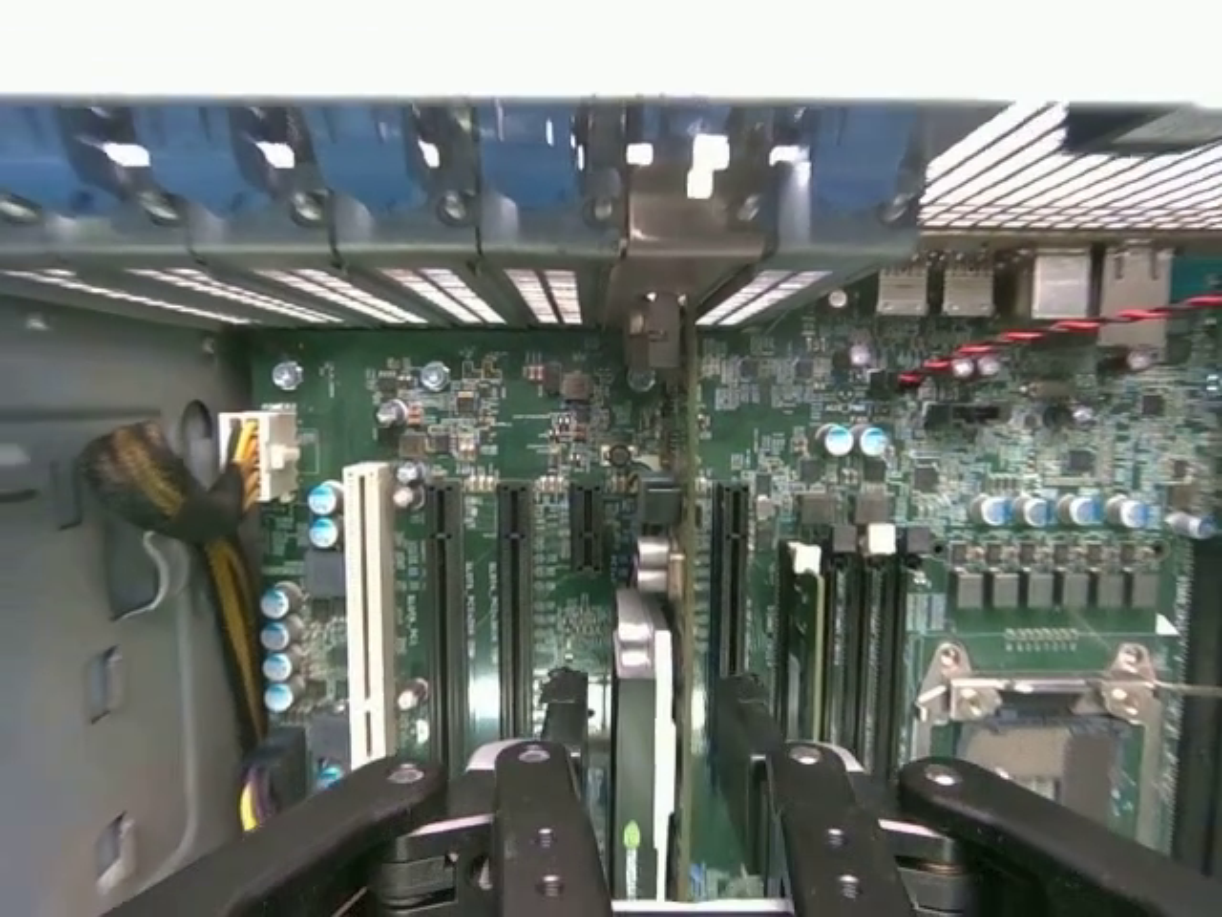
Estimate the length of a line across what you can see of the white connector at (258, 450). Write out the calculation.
Physical size ≈ 2.3 cm
Endpoints: (256, 410), (262, 502)
Size in the image = √((262 - 256)² + (502 - 410)²) = 92 px
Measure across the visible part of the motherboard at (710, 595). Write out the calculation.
Physical size ≈ 27.3 cm
Endpoints: (263, 634), (1189, 554)
Size in the image = √((1189 - 263)² + (634 - 554)²) = 929 px
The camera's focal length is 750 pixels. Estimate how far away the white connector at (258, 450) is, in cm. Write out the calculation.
Distance from the camera = focal length × physical size / size in the image = 750 × 2.3 / 92 = 18.7 cm
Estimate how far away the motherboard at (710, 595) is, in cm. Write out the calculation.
Distance from the camera = focal length × physical size / size in the image = 750 × 27.3 / 929 = 22.0 cm
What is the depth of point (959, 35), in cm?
6.3
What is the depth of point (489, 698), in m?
0.221
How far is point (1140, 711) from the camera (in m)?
0.224
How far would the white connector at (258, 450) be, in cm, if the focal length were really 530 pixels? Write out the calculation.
Distance from the camera = focal length × physical size / size in the image = 530 × 2.3 / 92 = 13.2 cm
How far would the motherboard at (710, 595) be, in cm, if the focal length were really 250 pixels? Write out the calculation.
Distance from the camera = focal length × physical size / size in the image = 250 × 27.3 / 929 = 7.3 cm
